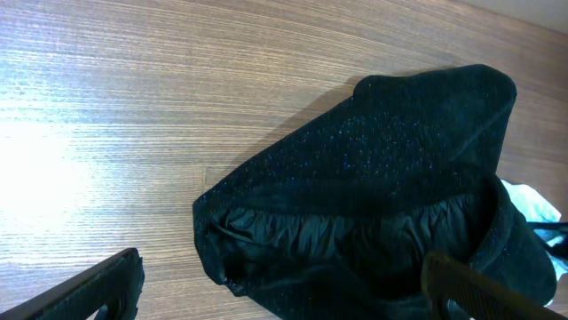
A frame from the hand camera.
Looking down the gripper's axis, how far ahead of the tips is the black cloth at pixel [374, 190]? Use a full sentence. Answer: Projected onto the approach axis, the distance from the fingertips to the black cloth comes to 0.206 m.
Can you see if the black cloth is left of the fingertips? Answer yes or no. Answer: No
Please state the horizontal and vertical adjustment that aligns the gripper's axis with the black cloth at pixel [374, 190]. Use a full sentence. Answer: It's 0.101 m to the right and 0.101 m down in the gripper's frame.
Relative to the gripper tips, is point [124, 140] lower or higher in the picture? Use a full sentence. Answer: In the picture, point [124, 140] appears higher than the gripper tips.
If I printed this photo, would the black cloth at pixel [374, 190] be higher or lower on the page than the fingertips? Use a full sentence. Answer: In the photo, the black cloth at pixel [374, 190] appears higher than the fingertips.
